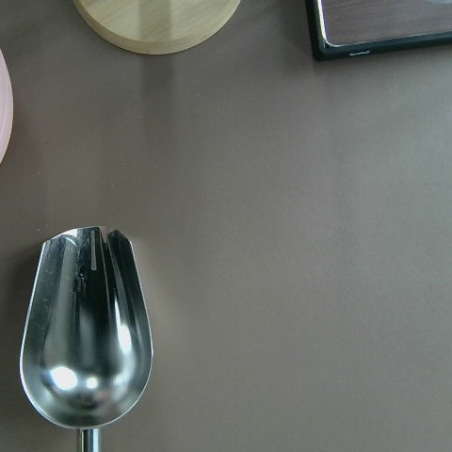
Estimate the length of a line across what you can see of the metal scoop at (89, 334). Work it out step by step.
True span ≈ 14.7 cm
Edge pixels: (76, 428), (105, 230)
Apparent span = sqrt((105 - 76)^2 + (428 - 230)^2) = 200 px
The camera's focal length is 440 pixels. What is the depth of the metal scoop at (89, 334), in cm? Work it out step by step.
Depth = focal length * true span / apparent span = 440 * 14.7 / 200 = 32.3 cm
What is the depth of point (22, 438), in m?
0.354
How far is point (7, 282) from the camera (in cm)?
35.7
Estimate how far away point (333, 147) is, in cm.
35.1
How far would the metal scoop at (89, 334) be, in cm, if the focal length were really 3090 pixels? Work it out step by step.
Depth = focal length * true span / apparent span = 3090 * 14.7 / 200 = 227.1 cm
